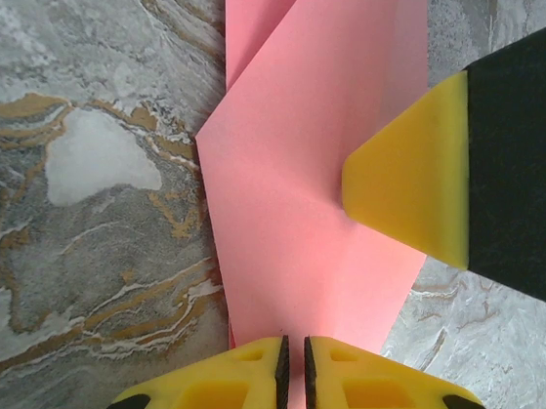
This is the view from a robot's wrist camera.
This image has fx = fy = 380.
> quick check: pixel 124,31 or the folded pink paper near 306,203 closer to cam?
pixel 124,31
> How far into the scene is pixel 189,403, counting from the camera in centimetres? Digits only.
7
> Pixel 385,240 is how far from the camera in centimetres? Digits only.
13
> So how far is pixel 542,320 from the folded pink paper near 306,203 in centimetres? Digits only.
24
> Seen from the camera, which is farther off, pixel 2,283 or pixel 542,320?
pixel 542,320
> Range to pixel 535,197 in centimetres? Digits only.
6
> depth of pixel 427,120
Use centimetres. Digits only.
7
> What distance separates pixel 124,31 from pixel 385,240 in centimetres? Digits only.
10
